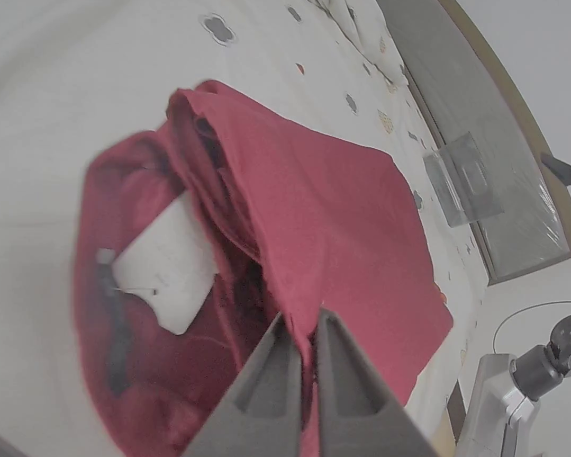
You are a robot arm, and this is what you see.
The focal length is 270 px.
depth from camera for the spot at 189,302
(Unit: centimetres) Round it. ~15 centimetres.
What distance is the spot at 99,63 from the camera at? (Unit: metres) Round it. ~0.14 metres.
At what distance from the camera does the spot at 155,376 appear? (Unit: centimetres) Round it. ~12 centimetres.
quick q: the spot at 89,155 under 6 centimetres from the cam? No.
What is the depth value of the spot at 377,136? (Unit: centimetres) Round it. ~46 centimetres.
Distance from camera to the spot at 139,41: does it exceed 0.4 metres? No.
